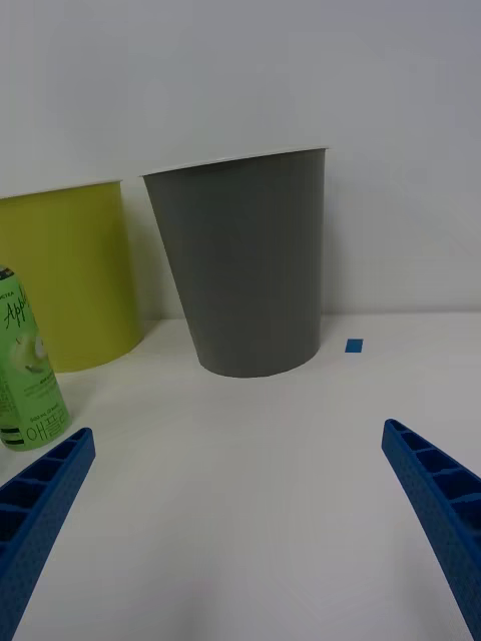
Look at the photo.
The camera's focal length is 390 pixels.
Q1. Where in the image can you see a green-labelled bottle? If something is missing from the image, reply "n/a".
A1. (26, 366)

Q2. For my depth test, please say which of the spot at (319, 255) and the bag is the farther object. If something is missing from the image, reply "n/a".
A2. n/a

Q3. What distance is the gray bin near (252, 269) from the camera at in centimeters? If something is missing from the image, reply "n/a".
A3. Around 38.8 cm

Q4. What distance is the light green bin from the camera at in centimeters? If something is missing from the image, reply "n/a".
A4. Around 48.1 cm

